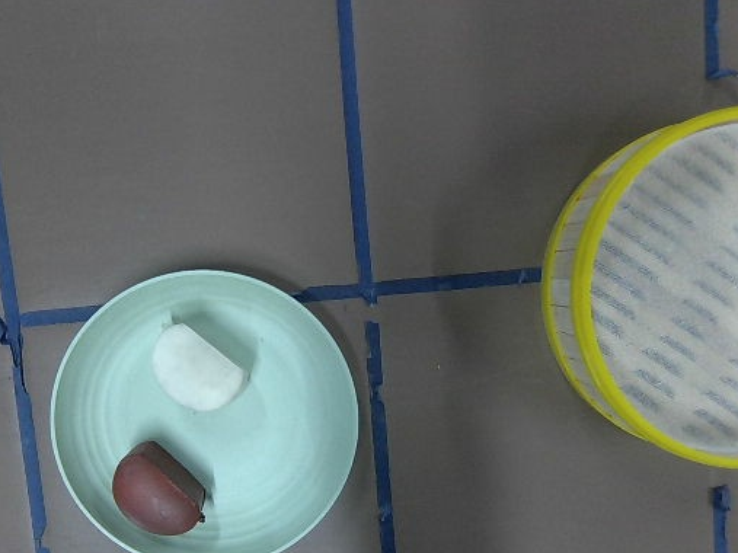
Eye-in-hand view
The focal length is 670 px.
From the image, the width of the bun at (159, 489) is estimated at 65 mm.
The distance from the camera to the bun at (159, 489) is 434 mm.
